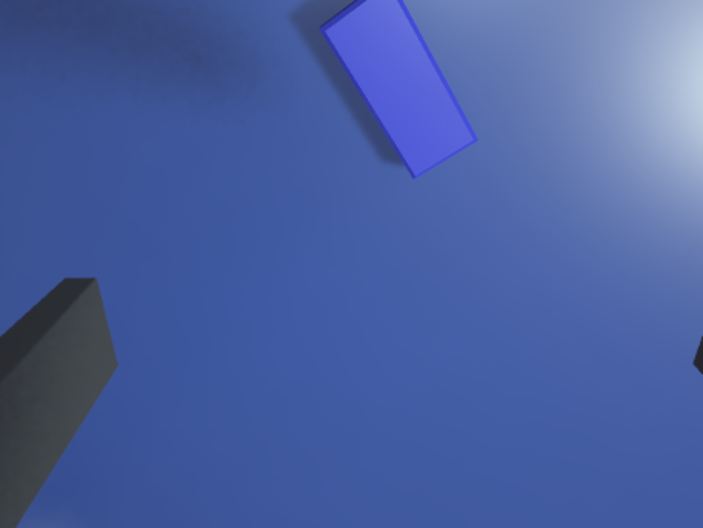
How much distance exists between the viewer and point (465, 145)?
192 mm

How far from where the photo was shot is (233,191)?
0.709ft

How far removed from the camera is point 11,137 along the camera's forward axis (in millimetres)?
208

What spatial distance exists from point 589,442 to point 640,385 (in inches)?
1.62

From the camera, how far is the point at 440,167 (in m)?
0.210

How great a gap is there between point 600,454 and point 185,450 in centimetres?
21.5

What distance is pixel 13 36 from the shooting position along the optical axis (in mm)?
191

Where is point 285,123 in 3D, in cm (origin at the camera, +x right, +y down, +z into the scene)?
(-2.4, -5.0, 20.4)

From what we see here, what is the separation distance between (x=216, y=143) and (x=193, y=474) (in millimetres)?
181

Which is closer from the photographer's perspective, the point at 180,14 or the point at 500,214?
the point at 180,14

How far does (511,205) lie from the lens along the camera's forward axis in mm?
217

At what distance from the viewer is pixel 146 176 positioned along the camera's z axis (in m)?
0.214

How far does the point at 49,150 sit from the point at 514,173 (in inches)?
6.79

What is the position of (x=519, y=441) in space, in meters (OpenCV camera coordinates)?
(0.085, 0.090, 0.277)

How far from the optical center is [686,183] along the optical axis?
0.212 meters
